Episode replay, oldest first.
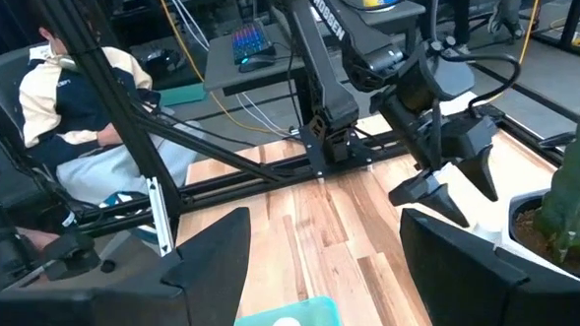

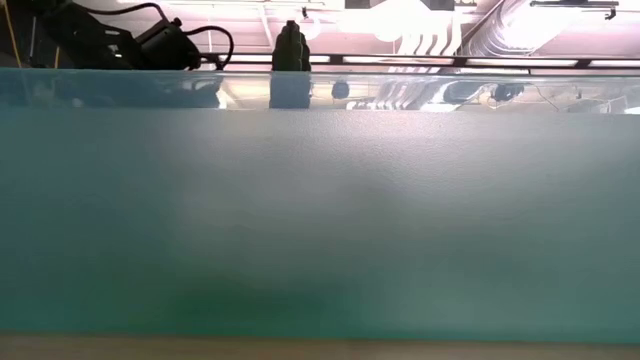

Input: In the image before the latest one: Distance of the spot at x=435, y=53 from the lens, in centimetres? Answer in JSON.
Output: {"result_cm": 35.6}
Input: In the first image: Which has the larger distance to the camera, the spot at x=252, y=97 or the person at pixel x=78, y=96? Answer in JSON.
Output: {"result": "spot at x=252, y=97"}
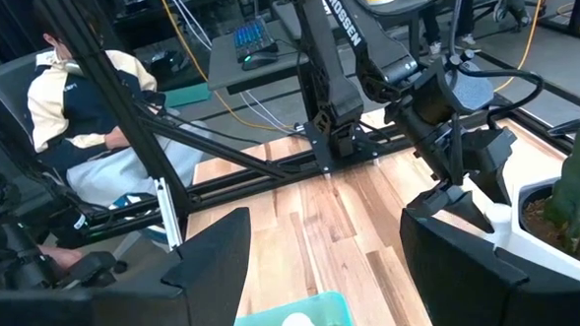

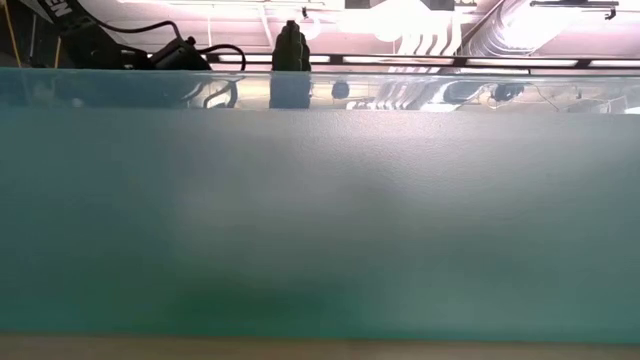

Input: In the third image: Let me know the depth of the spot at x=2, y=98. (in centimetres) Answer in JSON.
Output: {"result_cm": 145.0}
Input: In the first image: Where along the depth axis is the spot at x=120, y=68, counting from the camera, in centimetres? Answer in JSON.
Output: {"result_cm": 153.3}
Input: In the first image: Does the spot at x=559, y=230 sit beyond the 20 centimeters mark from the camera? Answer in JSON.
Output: {"result": true}
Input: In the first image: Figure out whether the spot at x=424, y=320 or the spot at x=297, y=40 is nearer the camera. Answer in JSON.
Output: {"result": "spot at x=424, y=320"}
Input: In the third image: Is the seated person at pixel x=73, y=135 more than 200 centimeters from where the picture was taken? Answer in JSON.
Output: {"result": false}
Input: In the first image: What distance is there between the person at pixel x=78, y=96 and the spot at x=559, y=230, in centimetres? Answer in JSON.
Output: {"result_cm": 163.3}
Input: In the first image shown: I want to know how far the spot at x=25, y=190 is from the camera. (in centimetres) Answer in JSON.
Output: {"result_cm": 57.7}
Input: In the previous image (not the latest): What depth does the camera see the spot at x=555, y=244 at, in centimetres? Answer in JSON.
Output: {"result_cm": 31.9}
